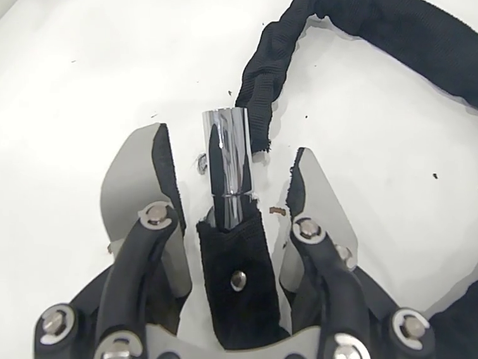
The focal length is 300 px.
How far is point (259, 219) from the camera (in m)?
0.12
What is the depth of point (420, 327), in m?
0.07
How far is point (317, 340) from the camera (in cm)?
6.4
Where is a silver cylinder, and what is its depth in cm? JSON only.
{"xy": [224, 125], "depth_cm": 12.3}
